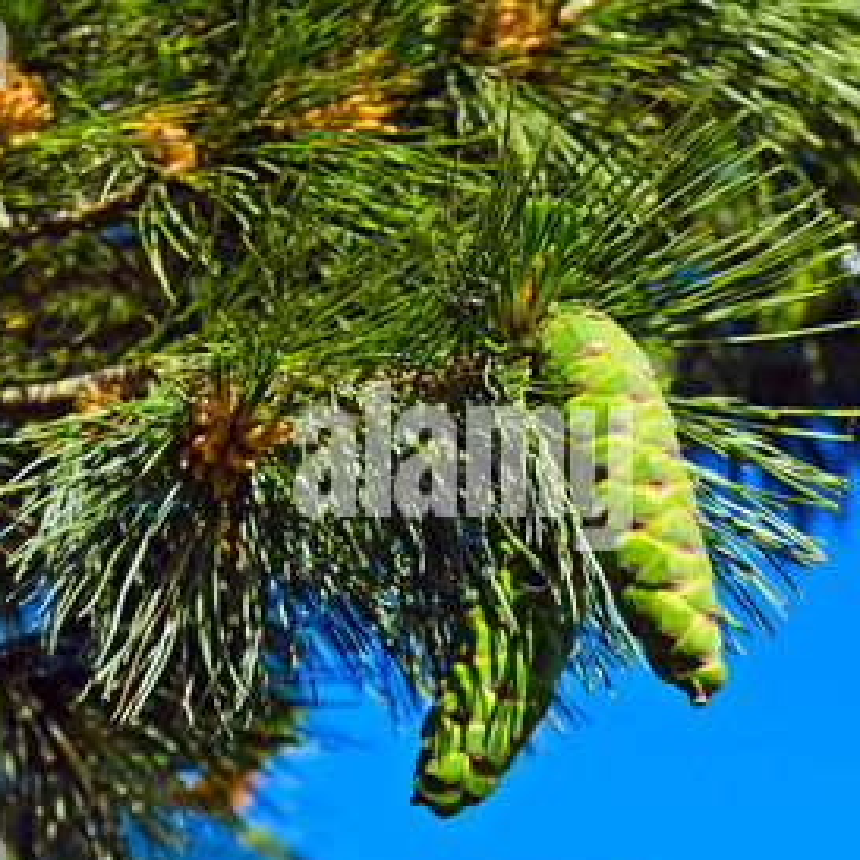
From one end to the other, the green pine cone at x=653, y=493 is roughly 115 millimetres.
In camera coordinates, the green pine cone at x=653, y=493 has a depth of 805 millimetres.
